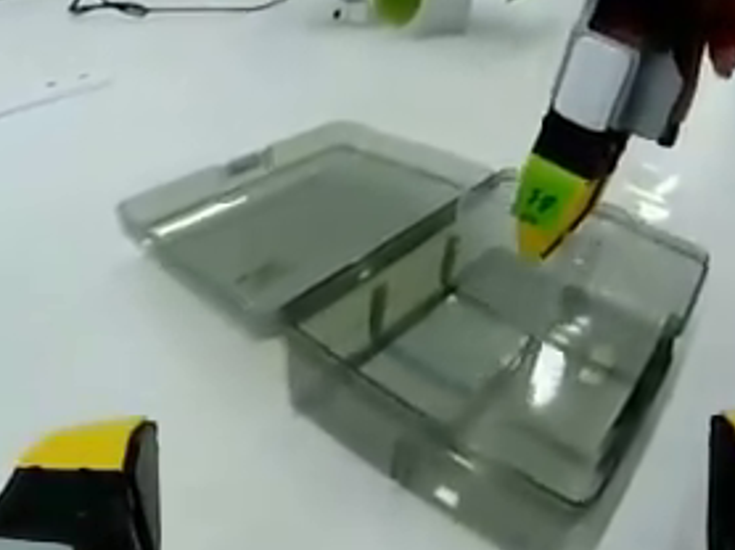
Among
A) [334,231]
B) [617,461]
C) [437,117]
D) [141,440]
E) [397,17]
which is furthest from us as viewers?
[397,17]

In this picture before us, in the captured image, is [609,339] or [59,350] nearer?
[59,350]

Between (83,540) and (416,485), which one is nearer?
(83,540)

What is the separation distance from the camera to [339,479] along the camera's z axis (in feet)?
0.610

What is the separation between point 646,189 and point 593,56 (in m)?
0.251

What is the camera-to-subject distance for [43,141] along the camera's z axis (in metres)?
0.358

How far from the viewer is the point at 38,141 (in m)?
0.357

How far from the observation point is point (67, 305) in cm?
23.7

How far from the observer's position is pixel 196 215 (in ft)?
0.856

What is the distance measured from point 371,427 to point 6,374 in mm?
155

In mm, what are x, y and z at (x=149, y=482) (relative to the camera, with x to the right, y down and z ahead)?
(-45, 44, 104)

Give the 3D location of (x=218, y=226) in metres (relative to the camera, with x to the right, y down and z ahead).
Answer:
(-0.071, -0.021, 0.256)

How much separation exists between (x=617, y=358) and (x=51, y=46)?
643 mm

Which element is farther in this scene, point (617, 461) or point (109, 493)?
point (617, 461)

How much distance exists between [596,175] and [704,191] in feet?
0.876

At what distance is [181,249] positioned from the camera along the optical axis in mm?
237

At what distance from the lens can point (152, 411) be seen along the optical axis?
7.87 inches

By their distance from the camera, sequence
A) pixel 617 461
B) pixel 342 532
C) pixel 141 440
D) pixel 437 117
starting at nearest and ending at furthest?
pixel 141 440 < pixel 617 461 < pixel 342 532 < pixel 437 117

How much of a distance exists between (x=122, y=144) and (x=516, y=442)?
0.321m

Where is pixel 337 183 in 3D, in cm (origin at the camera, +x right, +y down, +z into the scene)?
(-1.7, -4.9, 30.0)

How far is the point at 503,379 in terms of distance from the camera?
226 millimetres

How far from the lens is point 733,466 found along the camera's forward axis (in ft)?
0.277
